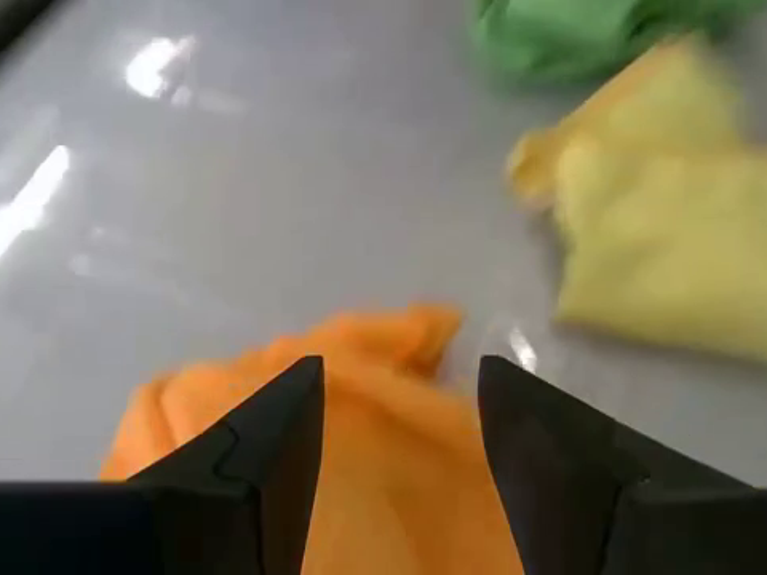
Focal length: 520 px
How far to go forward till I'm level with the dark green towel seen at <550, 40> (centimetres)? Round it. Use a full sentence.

To be level with the dark green towel seen at <550, 40>, the gripper must still advance 23cm.

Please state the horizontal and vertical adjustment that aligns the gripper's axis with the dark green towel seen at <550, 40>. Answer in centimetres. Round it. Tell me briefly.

The gripper should go 10cm to the right and 9cm up.

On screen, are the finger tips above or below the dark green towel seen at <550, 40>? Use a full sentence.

The finger tips appear below the dark green towel seen at <550, 40> in the picture.

